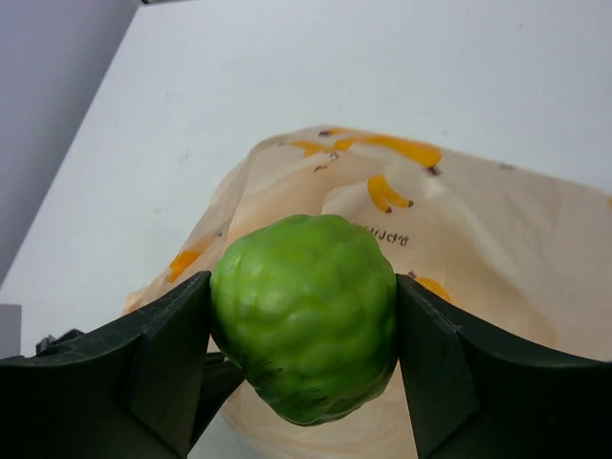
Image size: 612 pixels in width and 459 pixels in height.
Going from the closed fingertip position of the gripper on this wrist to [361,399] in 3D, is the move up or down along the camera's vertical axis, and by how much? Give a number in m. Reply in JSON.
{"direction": "down", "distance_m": 0.035}

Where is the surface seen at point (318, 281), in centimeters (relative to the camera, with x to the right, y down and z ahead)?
(0.5, 1.6, 11.5)

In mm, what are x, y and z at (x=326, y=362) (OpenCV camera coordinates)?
(7, 40, 111)

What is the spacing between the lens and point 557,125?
32.1 centimetres

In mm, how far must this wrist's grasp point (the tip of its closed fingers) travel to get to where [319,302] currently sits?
37

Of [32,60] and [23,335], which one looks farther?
[32,60]

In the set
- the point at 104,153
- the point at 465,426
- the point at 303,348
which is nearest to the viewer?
the point at 465,426

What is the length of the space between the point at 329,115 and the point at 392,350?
35.0cm

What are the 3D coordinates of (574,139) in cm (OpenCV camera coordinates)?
(22.7, -7.4, 31.1)

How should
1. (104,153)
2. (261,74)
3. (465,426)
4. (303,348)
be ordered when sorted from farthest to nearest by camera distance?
1. (104,153)
2. (261,74)
3. (303,348)
4. (465,426)

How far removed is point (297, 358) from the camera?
11.1cm

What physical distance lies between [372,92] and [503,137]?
0.15 m

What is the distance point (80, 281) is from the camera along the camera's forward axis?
522 millimetres

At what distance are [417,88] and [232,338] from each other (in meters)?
0.36

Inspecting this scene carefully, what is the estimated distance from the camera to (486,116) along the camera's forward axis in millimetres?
351

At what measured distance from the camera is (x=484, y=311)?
270 mm

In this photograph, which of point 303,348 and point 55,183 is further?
point 55,183

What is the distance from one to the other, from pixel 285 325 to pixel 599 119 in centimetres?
34.0

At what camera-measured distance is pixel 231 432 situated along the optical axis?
35.3 cm

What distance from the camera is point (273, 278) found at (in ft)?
0.38

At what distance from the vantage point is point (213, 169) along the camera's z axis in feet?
1.58

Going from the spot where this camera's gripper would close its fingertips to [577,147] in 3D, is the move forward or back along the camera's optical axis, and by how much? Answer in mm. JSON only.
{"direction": "forward", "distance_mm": 159}

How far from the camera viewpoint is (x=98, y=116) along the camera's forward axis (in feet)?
2.11

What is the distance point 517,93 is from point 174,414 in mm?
380

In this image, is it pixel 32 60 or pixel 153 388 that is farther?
pixel 32 60

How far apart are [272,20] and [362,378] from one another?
54.0 centimetres

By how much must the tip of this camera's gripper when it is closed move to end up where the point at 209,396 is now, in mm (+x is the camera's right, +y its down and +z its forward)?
(-62, 91, 100)
